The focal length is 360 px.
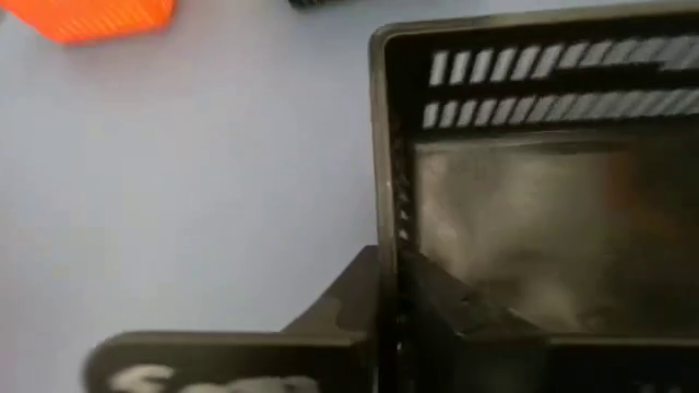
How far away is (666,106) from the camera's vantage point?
14.2 cm

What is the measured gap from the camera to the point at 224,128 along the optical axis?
214 millimetres

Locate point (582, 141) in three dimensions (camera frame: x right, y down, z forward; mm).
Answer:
(102, -25, 155)

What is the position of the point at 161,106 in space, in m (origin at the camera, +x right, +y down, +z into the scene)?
(-0.125, -0.060, 0.231)

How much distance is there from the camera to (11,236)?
0.198 meters

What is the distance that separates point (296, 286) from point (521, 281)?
0.315ft

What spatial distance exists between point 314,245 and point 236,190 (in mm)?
56

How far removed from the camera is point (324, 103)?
212 millimetres

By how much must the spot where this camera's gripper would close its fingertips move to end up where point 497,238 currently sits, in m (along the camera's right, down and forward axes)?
(0.052, -0.001, 0.041)

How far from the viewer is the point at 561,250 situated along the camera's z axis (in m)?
0.146

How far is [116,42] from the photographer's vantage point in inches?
10.80

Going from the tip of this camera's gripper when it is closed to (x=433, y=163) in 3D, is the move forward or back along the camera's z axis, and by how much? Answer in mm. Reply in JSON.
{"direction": "forward", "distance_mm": 51}

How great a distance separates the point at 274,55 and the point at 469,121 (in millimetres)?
150

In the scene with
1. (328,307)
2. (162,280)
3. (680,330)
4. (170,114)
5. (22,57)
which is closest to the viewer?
(328,307)

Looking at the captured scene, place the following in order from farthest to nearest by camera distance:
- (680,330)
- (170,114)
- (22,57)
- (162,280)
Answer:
(22,57)
(170,114)
(162,280)
(680,330)

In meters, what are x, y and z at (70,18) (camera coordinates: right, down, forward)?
(-0.199, -0.128, 0.247)

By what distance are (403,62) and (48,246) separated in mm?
209

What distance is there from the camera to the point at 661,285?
13.8 centimetres

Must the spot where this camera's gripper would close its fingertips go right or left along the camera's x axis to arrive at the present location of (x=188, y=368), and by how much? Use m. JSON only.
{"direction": "left", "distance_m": 0.027}

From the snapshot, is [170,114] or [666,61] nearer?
[666,61]

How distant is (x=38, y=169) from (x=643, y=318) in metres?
0.327

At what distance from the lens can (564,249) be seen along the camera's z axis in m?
0.146

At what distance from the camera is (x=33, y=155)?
227 mm

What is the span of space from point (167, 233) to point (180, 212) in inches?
0.50

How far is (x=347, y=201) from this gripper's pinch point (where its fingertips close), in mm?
71

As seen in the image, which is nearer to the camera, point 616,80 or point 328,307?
point 328,307
